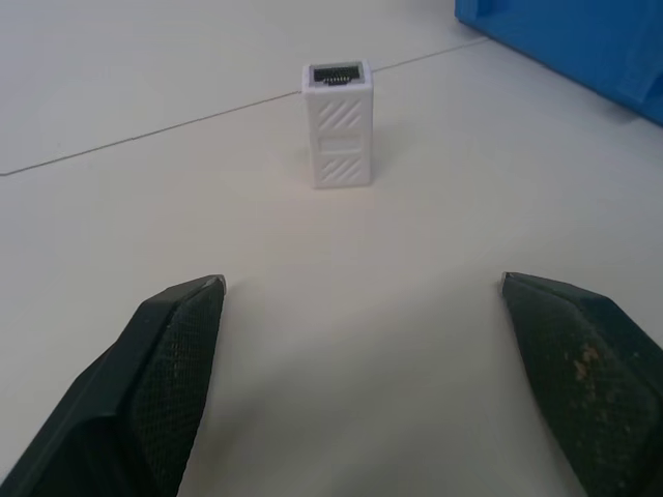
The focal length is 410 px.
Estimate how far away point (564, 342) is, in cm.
7.3
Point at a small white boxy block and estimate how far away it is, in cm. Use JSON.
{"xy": [337, 90], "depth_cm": 11.6}
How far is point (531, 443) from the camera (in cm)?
8.4
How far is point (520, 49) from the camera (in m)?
0.190
